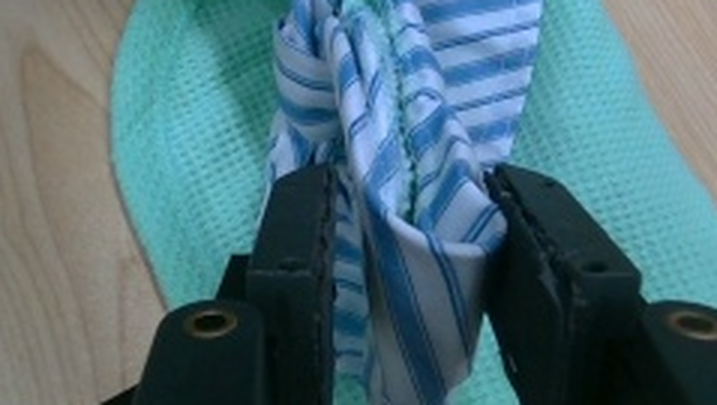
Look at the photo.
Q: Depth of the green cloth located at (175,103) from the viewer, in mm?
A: Approximately 148 mm.
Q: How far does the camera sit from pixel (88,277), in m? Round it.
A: Around 0.14 m.
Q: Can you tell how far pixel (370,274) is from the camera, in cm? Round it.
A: Roughly 9 cm from the viewpoint.
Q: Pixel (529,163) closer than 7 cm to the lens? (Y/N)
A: N
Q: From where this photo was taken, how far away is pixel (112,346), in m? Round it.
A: Somewhere near 0.13 m.
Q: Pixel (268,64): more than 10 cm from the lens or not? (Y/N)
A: Y
